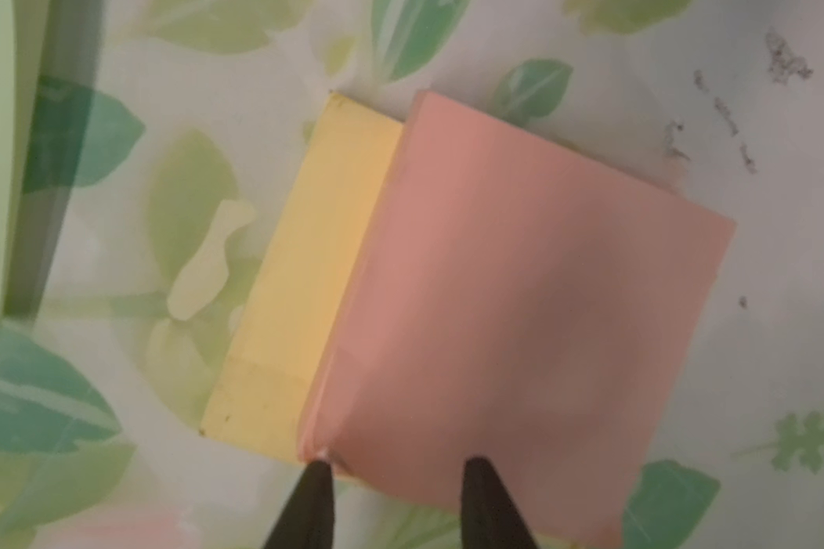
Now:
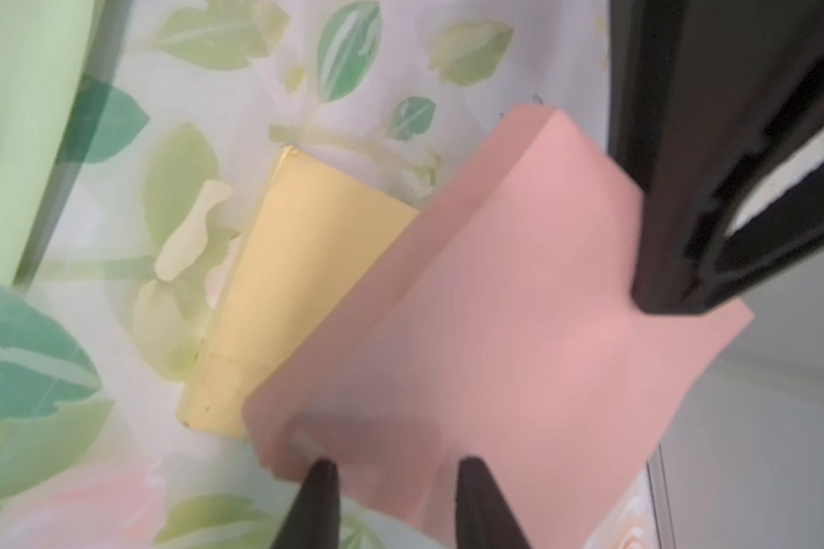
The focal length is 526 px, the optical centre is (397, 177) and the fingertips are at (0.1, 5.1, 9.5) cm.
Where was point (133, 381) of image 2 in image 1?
[154, 424]
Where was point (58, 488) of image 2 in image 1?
[89, 521]
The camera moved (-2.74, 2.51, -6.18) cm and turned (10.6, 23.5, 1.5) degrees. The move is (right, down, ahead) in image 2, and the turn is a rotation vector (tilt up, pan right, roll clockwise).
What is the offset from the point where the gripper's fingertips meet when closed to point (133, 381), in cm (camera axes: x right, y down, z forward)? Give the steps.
Same point in image 1: (154, 424)
Lens distortion: small
With the camera's turn undone = (154, 424) rotated by (-10.6, -23.5, -1.5) degrees = (-256, 707)
Parallax in x = -256 - 133 = -389 px
Pixels from centre = -256 - 397 = -653 px
Depth = (focal length · move right - pixels from centre · move ahead) / parallax = (526 · (-2.74) - (-653) · (-6.18)) / (-389) = (-1441.24 - 4035.54) / (-389) = -5476.78 / (-389) = 14.1 cm
Right of the camera ≈ -7.1 cm
Down from the camera ≈ 5.1 cm
Offset = (right, down, depth) - fingertips = (-7.1, 5.1, 14.1) - (0.1, 5.1, 9.5) = (-7.2, 0.0, 4.6) cm
Would closing now pinch that exact spot? no
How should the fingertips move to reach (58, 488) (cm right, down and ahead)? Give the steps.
Same point in image 1: (89, 521)
Lens distortion: small
With the camera's turn undone = (89, 521) rotated by (-10.6, -23.5, -1.5) degrees = (-449, 956)
Parallax in x = -449 - 58 = -507 px
Pixels from centre = -449 - 397 = -846 px
Depth = (focal length · move right - pixels from centre · move ahead) / parallax = (526 · (-2.74) - (-846) · (-6.18)) / (-507) = (-1441.24 - 5228.28) / (-507) = -6669.52 / (-507) = 13.2 cm
Right of the camera ≈ -8.5 cm
Down from the camera ≈ 7.3 cm
Offset = (right, down, depth) - fingertips = (-8.5, 7.3, 13.2) - (0.1, 5.1, 9.5) = (-8.6, 2.2, 3.7) cm
Would closing now pinch that exact spot? no
